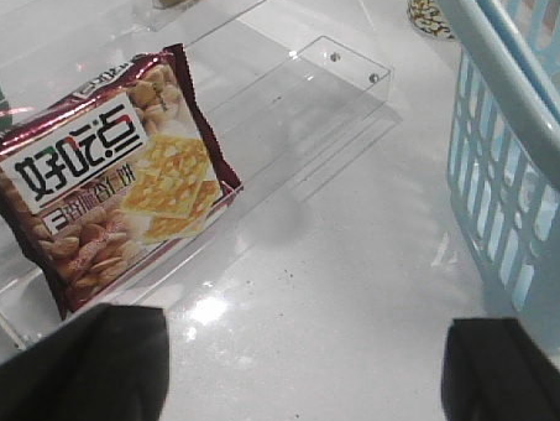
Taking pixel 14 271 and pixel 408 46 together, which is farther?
pixel 408 46

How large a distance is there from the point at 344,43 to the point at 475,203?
0.856 ft

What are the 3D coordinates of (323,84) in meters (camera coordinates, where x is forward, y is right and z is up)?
(0.551, 0.039, 0.114)

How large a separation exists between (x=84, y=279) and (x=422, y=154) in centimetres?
27.4

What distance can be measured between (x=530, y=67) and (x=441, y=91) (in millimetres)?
282

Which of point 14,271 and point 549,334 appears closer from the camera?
point 549,334

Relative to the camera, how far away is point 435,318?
39.2 cm

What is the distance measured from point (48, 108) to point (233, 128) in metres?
0.188

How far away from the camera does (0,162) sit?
1.064ft

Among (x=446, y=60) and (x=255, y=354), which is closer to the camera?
(x=255, y=354)

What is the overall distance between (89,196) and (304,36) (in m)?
0.320

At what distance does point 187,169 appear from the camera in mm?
403

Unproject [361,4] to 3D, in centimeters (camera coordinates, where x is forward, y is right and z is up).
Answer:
(63.0, 8.5, 21.4)

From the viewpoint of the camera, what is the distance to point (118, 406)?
8.6 centimetres

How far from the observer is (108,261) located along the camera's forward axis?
1.259 feet

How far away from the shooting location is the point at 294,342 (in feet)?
1.268

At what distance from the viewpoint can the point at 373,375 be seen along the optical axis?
370mm

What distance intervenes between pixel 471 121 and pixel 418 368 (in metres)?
0.155

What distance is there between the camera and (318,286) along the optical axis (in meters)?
0.413

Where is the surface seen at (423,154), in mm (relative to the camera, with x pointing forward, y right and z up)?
(488, 117, 46)

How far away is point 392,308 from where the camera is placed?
0.399 metres

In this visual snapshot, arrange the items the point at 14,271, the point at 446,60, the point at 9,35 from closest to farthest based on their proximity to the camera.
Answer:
the point at 14,271 → the point at 446,60 → the point at 9,35

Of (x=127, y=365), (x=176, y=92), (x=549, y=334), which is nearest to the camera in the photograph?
(x=127, y=365)
